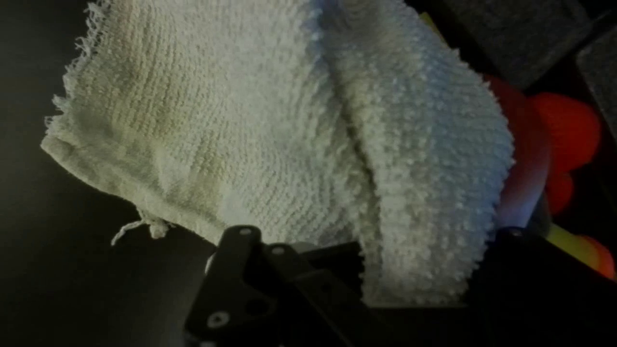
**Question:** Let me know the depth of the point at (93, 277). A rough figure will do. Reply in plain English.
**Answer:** Its depth is about 228 mm.

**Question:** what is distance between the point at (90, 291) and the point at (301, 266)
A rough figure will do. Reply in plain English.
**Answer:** approx 194 mm

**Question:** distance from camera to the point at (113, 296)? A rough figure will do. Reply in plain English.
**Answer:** Looks like 231 mm.

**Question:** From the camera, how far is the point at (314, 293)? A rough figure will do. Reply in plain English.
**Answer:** Roughly 90 mm from the viewpoint.

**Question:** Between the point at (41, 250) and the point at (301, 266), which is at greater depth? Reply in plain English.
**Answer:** Probably the point at (41, 250).

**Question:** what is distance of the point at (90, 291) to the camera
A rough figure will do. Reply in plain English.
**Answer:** It's 231 mm away.

